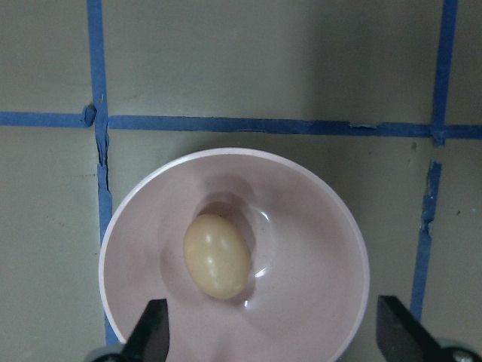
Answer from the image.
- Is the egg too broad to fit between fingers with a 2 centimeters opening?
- yes
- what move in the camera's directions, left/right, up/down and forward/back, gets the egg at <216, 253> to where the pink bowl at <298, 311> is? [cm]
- right by 5.4 centimeters, then down by 4.1 centimeters, then forward by 1.0 centimeters
